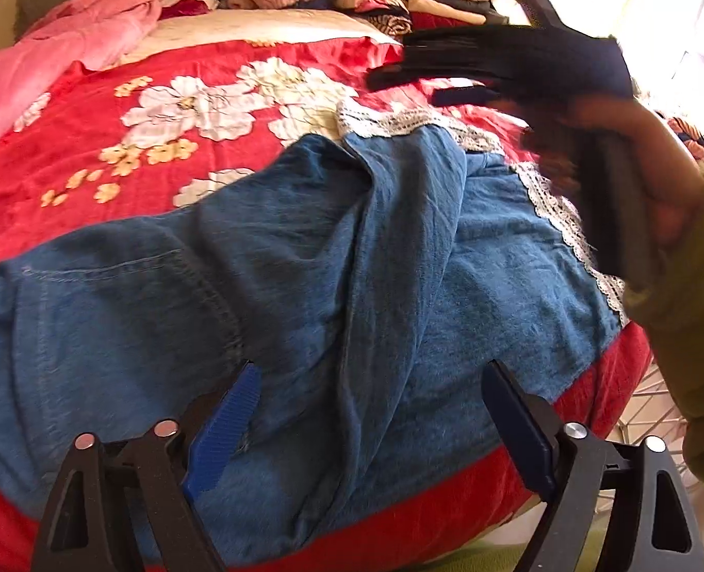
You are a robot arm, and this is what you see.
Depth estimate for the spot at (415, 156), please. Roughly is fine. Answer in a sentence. From the viewpoint of this photo, the spot at (415, 156) is 22 cm away.
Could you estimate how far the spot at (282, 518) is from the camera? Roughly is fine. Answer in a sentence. The photo places the spot at (282, 518) at a depth of 10 cm.
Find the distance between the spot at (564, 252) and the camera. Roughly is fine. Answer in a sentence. From the viewpoint of this photo, the spot at (564, 252) is 24 cm away.
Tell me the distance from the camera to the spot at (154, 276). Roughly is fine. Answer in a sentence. Looking through the camera, the spot at (154, 276) is about 14 cm away.
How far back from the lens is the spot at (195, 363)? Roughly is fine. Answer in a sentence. The camera sees the spot at (195, 363) at a depth of 13 cm.
